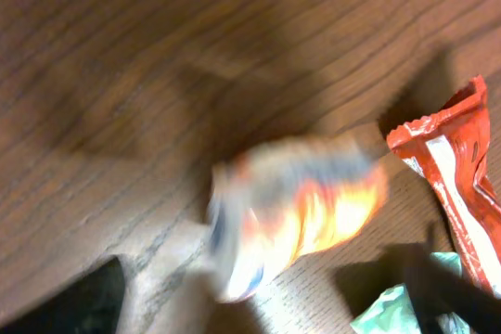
Operator: For this image, determine the depth of the packet at (300, 191). Give it in m. Tell me briefly.
Robot: Maybe 0.130 m.
Operator: How far must the arm move sideways so the gripper is aligned with the packet at (300, 191)? Give it in m. Tell me briefly.
Robot: Roughly 0.018 m right.
